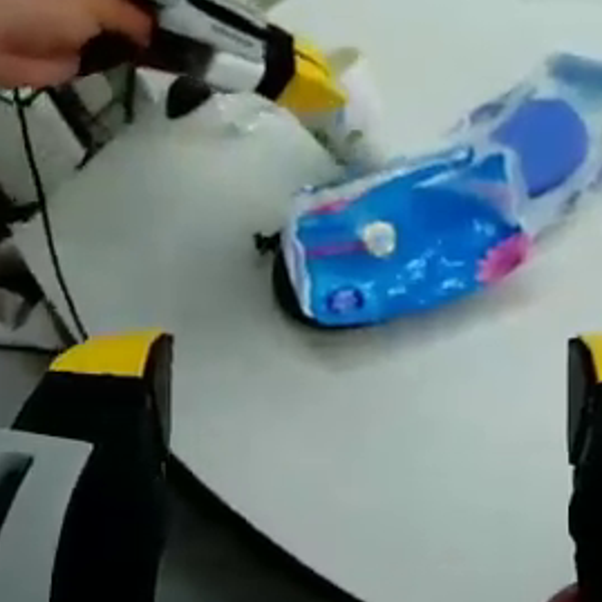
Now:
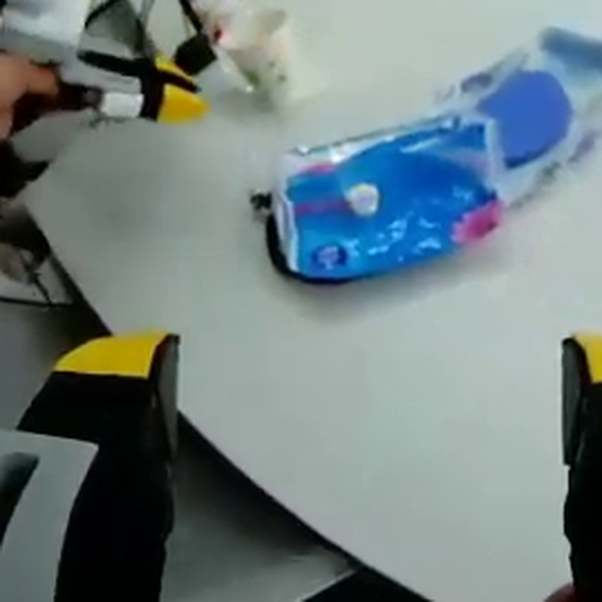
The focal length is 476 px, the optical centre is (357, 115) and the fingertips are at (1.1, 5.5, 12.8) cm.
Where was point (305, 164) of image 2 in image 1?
[314, 204]
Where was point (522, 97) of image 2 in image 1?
[537, 125]
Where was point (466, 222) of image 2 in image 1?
[490, 259]
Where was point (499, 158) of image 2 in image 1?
[521, 189]
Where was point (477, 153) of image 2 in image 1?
[497, 185]
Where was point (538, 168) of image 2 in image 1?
[559, 198]
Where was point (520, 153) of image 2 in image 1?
[539, 183]
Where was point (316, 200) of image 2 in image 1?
[329, 241]
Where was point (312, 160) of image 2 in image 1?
[321, 199]
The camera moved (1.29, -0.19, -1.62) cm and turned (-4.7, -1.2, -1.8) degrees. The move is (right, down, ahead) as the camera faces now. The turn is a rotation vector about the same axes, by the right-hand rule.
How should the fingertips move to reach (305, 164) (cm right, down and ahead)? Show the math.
Same point in image 1: (314, 204)
Lens distortion: small
Corrected for the turn = (314, 204) rotated by (4.7, 1.2, 1.8) degrees = (322, 163)
Shift in x = 322 - 305 = 17 px
Pixels from centre = 322 - 357 = -35 px
Depth = (focal length · move right - pixels from centre · move ahead) / shift = (476 · 1.29 - (-35) · (-1.62)) / 17 = (614.04 - 56.7) / 17 = 557.34 / 17 = 32.8 cm
Right of the camera = (x - centre x) · depth / focal length = (305 - 357) · 32.8 / 476 = -3.6 cm
Down from the camera = (y - centre y) · depth / focal length = (164 - 115) · 32.8 / 476 = 3.4 cm
From the fingertips = (right, down, depth) - fingertips = (-3.6, 3.4, 32.8) - (1.1, 5.5, 12.8) = (-4.7, -2.1, 20.0) cm
Between the fingers? no
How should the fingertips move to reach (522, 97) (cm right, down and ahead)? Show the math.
Same point in image 1: (537, 125)
Lens distortion: small
Corrected for the turn = (537, 125) rotated by (4.7, 1.2, 1.8) degrees = (549, 92)
Shift in x = 549 - 522 = 27 px
Pixels from centre = 549 - 357 = 192 px
Depth = (focal length · move right - pixels from centre · move ahead) / shift = (476 · 1.29 - 192 · (-1.62)) / 27 = (614.04 - (-311.04)) / 27 = 925.08 / 27 = 34.3 cm
Right of the camera ≈ 12.4 cm
Down from the camera ≈ -1.4 cm
From the fingertips = (right, down, depth) - fingertips = (12.4, -1.4, 34.3) - (1.1, 5.5, 12.8) = (11.3, -6.9, 21.5) cm
Between the fingers? no
